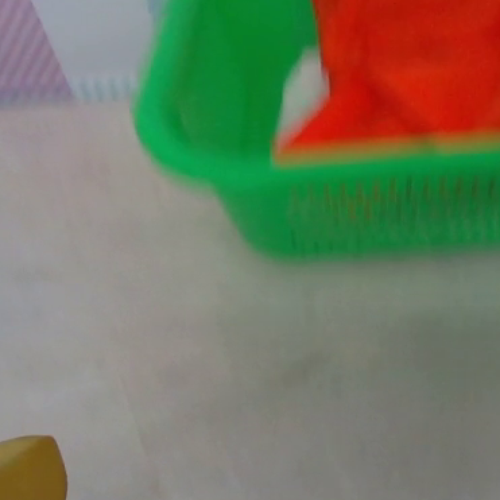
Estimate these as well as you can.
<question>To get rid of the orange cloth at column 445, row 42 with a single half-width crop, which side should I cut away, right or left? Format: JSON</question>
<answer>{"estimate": "right"}</answer>
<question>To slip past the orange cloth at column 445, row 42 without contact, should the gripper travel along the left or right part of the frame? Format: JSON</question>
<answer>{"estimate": "left"}</answer>
